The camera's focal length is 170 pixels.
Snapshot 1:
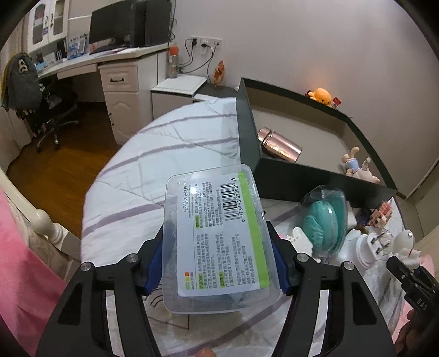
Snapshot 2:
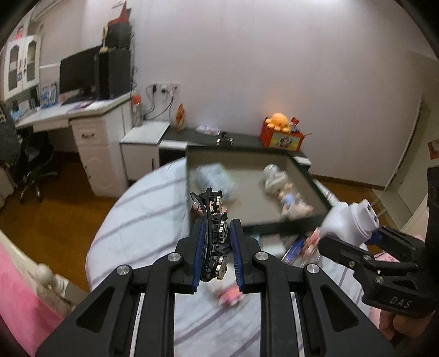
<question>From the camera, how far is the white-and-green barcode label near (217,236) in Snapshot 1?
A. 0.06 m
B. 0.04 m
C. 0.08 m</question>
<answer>C.</answer>
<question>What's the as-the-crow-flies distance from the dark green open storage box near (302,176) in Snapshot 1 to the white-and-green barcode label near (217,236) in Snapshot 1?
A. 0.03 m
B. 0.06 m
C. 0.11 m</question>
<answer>C.</answer>
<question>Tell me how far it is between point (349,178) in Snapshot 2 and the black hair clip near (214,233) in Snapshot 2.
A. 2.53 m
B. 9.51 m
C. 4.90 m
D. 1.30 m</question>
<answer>A.</answer>
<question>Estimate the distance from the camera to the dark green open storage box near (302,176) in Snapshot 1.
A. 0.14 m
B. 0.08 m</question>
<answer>A.</answer>
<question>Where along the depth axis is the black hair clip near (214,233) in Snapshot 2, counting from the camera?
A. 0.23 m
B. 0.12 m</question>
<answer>B.</answer>
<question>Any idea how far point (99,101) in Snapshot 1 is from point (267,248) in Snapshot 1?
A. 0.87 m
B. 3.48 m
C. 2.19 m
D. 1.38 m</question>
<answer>C.</answer>
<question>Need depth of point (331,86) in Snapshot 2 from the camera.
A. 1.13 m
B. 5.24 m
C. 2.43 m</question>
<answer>A.</answer>
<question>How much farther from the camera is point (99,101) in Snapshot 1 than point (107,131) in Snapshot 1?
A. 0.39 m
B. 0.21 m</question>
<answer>B.</answer>
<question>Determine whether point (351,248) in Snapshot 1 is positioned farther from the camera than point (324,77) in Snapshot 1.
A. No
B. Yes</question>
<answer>A.</answer>
